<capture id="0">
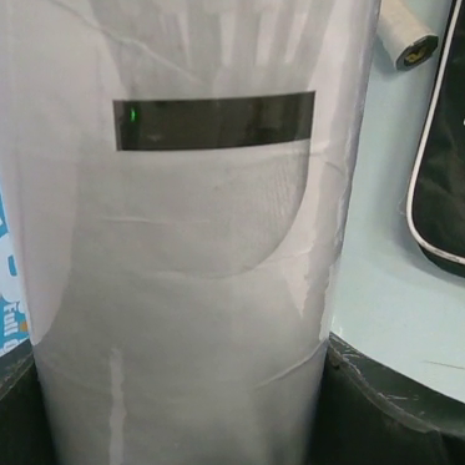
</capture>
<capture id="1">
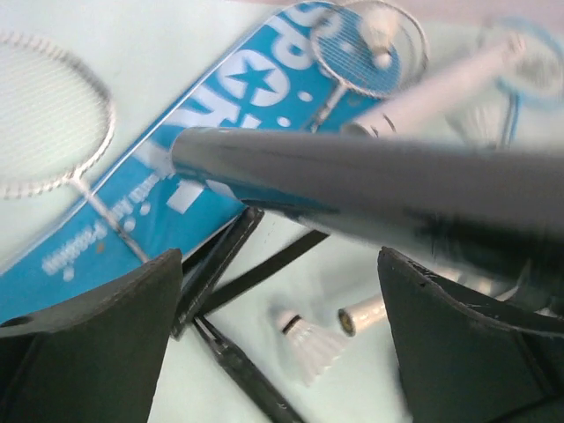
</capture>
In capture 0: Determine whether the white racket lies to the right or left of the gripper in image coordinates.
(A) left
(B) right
B
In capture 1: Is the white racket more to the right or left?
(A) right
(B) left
B
